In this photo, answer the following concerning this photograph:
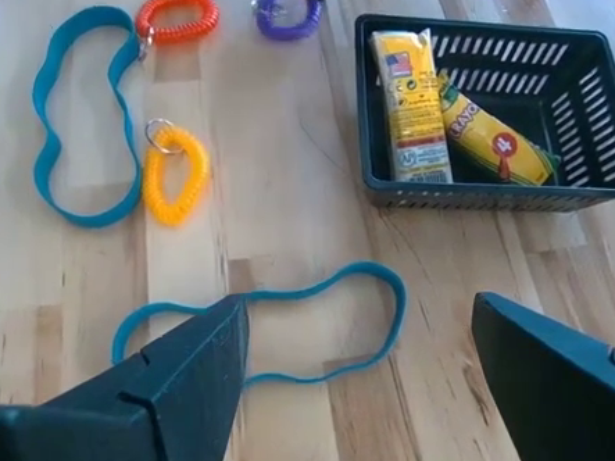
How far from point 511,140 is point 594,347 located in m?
0.216

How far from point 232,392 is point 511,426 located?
5.6 centimetres

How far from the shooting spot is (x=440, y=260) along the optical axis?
263mm

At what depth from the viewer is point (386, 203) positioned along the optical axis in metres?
0.260

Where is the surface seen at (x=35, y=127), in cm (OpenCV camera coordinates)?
(-16.6, -6.3, 28.0)

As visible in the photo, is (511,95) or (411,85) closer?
(411,85)

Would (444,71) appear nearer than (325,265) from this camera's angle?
No

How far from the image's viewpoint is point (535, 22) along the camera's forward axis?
33.7 centimetres

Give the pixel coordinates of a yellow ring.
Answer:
(175, 177)

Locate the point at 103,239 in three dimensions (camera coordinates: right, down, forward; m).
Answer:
(-0.114, 0.005, 0.256)

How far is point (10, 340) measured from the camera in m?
0.234

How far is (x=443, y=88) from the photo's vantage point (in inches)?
10.62

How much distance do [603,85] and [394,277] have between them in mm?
171

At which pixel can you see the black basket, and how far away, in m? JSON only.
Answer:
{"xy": [596, 114], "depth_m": 0.264}

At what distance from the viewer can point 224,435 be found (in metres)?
0.087

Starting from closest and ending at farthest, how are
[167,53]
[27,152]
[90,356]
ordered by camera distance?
[90,356] < [27,152] < [167,53]

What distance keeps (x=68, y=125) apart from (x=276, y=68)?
0.136m

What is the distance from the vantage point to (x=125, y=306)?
243mm

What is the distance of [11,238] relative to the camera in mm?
254
